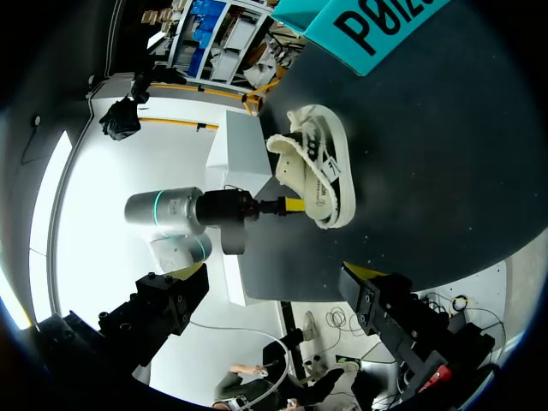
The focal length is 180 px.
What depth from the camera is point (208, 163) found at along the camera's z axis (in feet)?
2.831

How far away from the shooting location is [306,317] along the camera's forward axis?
1356 millimetres

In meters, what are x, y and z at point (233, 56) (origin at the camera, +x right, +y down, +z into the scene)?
(-0.500, -1.735, 1.573)

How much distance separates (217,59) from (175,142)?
1.095 meters

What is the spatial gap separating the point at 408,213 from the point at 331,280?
203 millimetres

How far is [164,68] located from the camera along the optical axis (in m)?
1.335

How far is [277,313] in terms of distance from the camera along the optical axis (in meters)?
1.572

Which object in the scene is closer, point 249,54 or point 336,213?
point 336,213

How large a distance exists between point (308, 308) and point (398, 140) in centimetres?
156.7

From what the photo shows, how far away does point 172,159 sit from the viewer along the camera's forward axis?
5.273ft

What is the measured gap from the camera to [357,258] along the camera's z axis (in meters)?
0.285

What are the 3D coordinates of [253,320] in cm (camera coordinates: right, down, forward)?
(-20.6, 111.5, 145.3)

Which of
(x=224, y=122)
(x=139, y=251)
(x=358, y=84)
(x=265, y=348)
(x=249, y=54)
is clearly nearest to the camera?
(x=358, y=84)

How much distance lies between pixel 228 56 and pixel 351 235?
7.444 feet

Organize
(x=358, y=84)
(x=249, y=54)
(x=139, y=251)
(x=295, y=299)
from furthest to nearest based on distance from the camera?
(x=249, y=54)
(x=139, y=251)
(x=295, y=299)
(x=358, y=84)

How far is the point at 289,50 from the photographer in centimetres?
123.7

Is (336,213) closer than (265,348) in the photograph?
Yes

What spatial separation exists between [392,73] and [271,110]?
450mm

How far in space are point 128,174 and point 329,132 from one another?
1855mm

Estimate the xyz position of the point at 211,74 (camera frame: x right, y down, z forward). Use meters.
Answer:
(-0.810, -1.648, 1.763)

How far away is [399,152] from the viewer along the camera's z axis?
22.1cm

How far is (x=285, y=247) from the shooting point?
0.479 m

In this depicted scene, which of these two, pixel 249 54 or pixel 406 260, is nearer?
pixel 406 260
